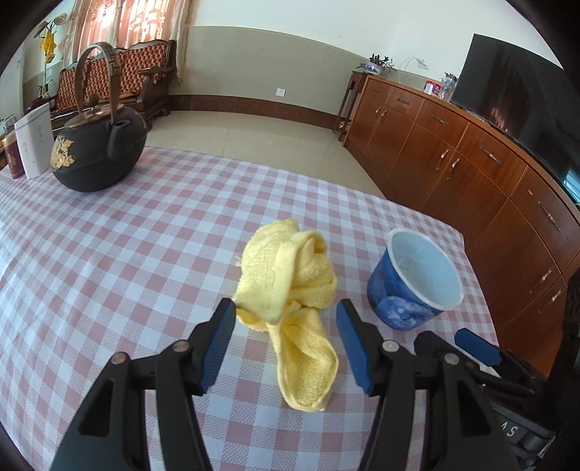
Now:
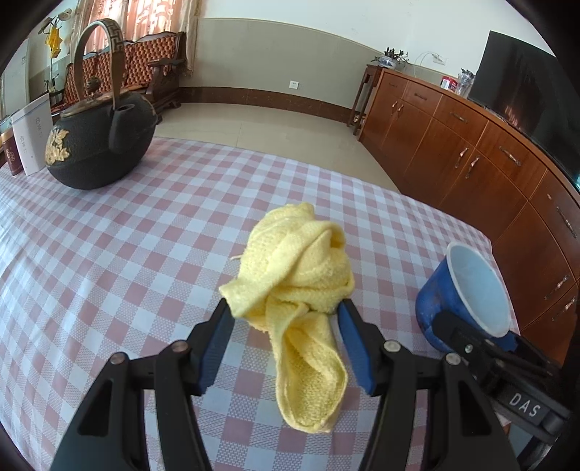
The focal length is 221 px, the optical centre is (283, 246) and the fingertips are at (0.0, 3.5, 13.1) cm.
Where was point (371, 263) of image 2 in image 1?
[353, 257]
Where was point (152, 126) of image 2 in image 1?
[143, 138]
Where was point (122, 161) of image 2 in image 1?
[117, 167]
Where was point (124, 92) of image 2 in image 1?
[120, 108]
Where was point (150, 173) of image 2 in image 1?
[141, 179]
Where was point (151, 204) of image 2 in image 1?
[143, 204]
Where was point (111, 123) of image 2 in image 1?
[109, 136]
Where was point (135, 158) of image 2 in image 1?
[129, 166]
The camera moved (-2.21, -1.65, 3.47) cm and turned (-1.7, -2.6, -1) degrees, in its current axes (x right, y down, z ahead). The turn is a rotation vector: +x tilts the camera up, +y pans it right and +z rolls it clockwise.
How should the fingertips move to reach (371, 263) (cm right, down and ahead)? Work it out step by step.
Match in image 1: (353, 257)
Lens distortion: too large to triangulate
Depth by eye: about 17.7 cm
Right of the camera: about 7.5 cm
Down from the camera: about 1.4 cm
Offset = (right, down, depth) - fingertips = (7.5, 1.4, 17.7) - (0.0, 3.5, 13.1) = (7.5, -2.1, 4.6) cm
Between the fingers? no
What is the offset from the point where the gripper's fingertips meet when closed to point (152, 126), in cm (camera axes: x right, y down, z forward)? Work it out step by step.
Match in image 1: (143, 138)
Lens distortion: too large to triangulate
Depth by eye: about 18.6 cm
Right of the camera: about -14.5 cm
Down from the camera: about -13.2 cm
Offset = (right, down, depth) - fingertips = (-14.5, -13.2, 18.6) - (0.0, 3.5, 13.1) = (-14.5, -16.7, 5.5) cm
Between the fingers? no
